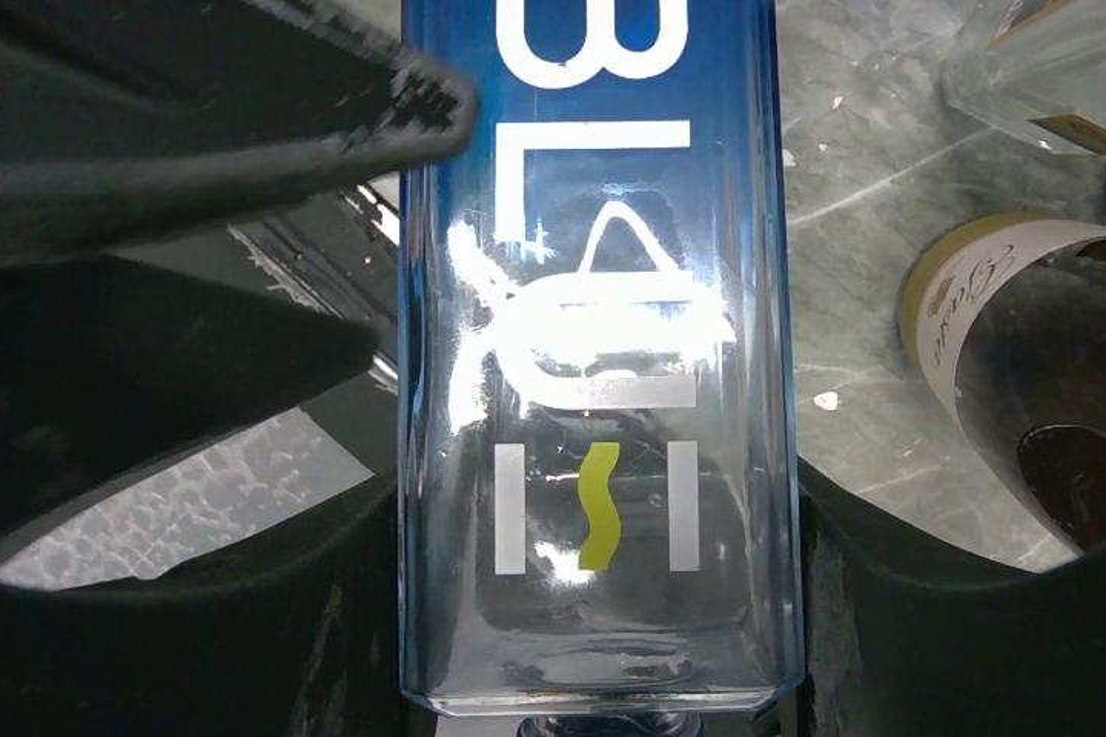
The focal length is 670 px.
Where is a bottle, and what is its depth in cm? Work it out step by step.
Position in the image: (601, 598)
Edges: (401, 359), (789, 356)
Size in pixels = sqrt((789 - 401)**2 + (359 - 356)**2) = 388 px
Actual size ~ 5.6 cm
Distance = focal length * actual size / size in pixels = 670 * 5.6 / 388 = 9.7 cm
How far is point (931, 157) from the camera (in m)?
0.263
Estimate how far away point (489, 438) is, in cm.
9.3
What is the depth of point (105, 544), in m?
0.395
